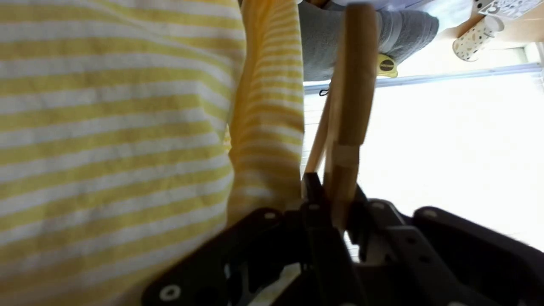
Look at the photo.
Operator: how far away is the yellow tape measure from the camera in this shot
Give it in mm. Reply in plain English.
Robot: The yellow tape measure sits 772 mm from the camera.
